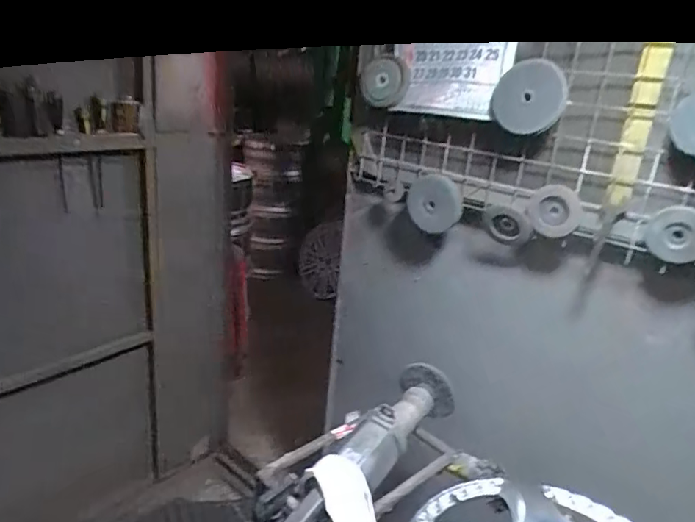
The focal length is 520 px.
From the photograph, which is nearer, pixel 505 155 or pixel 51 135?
pixel 505 155

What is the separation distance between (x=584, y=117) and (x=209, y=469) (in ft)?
4.898

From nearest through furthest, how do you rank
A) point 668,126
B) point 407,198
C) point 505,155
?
1. point 668,126
2. point 505,155
3. point 407,198

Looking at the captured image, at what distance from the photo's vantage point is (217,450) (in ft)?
5.713

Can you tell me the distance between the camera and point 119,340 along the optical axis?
1510 millimetres

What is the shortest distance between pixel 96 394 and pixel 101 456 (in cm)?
23.0

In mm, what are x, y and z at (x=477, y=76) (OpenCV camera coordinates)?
(245, -349, 991)

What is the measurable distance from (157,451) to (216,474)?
0.204 meters

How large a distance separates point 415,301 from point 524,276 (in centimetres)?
30.4

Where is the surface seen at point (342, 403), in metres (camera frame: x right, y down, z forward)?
(-0.013, 0.384, 1.410)

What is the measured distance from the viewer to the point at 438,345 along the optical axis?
1.367 metres

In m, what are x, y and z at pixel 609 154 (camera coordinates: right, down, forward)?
(0.442, -0.180, 0.886)

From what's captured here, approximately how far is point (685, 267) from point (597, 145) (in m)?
0.242

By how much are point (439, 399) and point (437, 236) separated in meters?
0.349

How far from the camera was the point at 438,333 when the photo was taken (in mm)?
1354

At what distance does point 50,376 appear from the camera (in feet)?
4.542

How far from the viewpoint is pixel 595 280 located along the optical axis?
96.6 cm

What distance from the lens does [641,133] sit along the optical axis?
2.787 feet

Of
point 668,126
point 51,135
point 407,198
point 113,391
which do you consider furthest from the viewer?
point 113,391

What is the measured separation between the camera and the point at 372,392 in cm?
140.3

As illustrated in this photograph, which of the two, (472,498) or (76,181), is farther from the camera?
(76,181)

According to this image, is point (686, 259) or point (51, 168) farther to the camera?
point (51, 168)

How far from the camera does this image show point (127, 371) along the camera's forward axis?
5.151 ft
